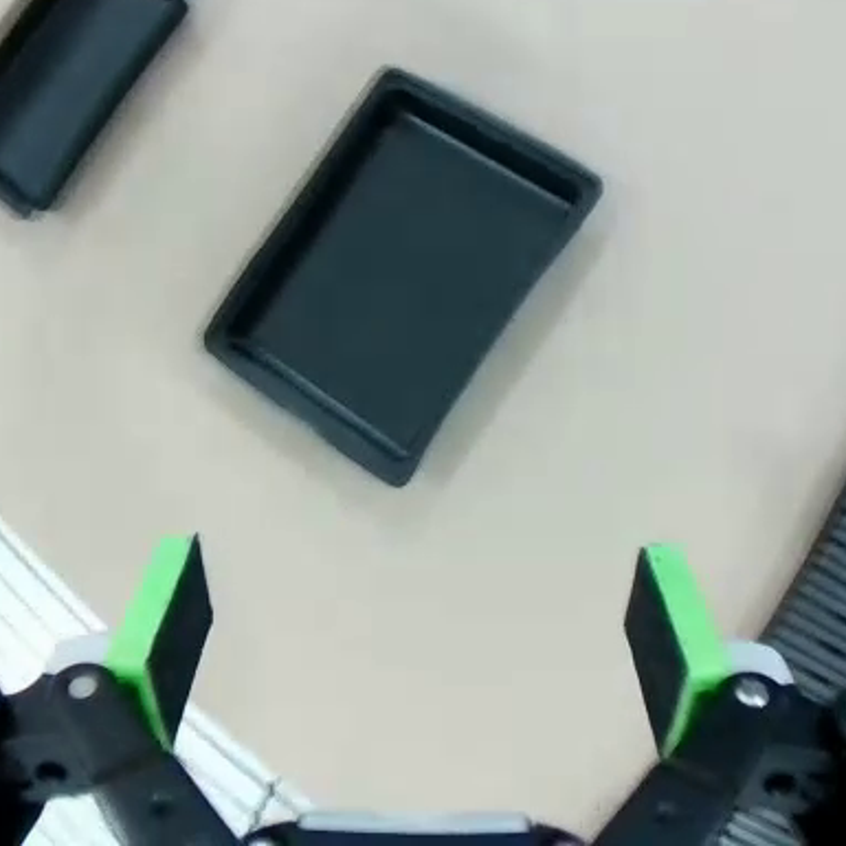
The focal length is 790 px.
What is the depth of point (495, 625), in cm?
39.4
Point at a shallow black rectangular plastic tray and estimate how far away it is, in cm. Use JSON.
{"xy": [374, 297], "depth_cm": 43.0}
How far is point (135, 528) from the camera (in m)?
0.440
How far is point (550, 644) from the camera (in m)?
0.386
